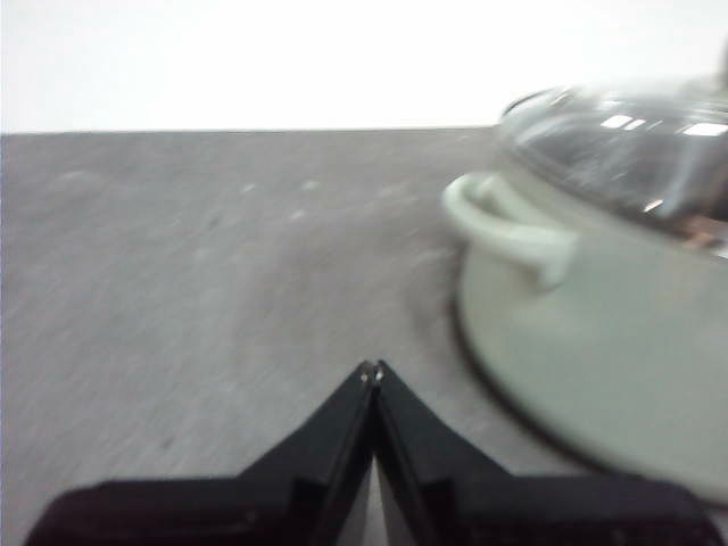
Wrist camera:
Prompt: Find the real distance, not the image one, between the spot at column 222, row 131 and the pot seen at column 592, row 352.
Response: roughly 24.1 in

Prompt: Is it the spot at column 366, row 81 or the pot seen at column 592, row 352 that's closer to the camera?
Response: the pot seen at column 592, row 352

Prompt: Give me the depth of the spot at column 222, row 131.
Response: roughly 27.9 in

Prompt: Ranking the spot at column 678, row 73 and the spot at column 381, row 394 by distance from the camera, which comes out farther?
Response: the spot at column 678, row 73

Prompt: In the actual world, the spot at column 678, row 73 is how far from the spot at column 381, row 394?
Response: roughly 34.4 in

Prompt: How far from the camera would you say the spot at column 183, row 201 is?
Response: roughly 20.3 in

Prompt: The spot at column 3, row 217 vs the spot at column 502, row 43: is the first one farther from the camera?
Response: no

